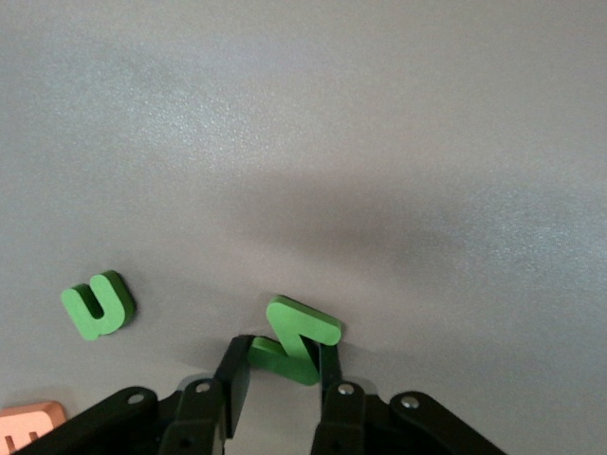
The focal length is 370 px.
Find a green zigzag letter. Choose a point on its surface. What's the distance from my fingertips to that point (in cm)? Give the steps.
Where the fingertips would meet: pixel (283, 370), depth ≈ 16.4 cm
Green zigzag letter: pixel (294, 321), depth ≈ 14.6 cm
Ahead = object depth - fingertip depth = 14.6 - 16.4 = -1.8 cm
Right of the fingertips ≈ 0.6 cm
Down from the fingertips ≈ -2.6 cm
Distance = sqrt(ahead^2 + right^2 + down^2) = sqrt((-1.8)^2 + 0.6^2 + (-2.6)^2) = 3.2 cm
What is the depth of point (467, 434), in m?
0.10
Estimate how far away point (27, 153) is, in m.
0.15
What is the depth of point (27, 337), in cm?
16.3
